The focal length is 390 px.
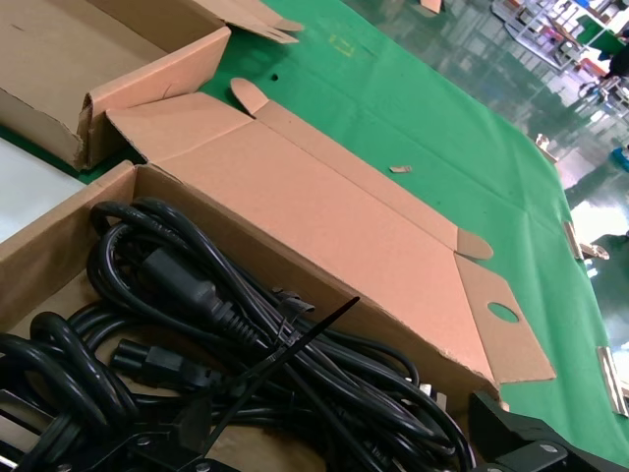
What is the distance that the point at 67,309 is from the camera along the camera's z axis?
0.623 feet

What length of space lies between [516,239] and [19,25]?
1.738 feet

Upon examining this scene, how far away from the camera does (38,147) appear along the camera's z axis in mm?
237

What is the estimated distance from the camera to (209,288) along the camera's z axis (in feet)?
0.584

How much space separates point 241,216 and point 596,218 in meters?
3.761

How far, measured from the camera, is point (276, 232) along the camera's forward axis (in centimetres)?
22.2

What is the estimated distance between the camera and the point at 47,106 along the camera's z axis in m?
0.260

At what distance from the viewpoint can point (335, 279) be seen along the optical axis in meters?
0.218

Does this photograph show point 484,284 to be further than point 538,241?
No

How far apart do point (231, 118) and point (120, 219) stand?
16.6cm

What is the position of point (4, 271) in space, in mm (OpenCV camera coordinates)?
(-120, 13, 146)

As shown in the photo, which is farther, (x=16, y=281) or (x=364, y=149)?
(x=364, y=149)

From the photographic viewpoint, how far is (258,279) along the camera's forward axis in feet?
0.740

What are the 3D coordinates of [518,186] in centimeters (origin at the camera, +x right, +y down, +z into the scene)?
(29.6, -7.7, 56.2)

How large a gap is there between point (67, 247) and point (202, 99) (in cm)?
18.8

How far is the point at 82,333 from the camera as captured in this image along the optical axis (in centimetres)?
17.5

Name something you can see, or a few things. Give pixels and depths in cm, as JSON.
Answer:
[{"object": "box wall", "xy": [60, 230], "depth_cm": 16.5}]

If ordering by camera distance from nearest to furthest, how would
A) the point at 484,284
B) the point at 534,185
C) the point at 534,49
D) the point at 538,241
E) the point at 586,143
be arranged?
1. the point at 484,284
2. the point at 538,241
3. the point at 534,185
4. the point at 586,143
5. the point at 534,49
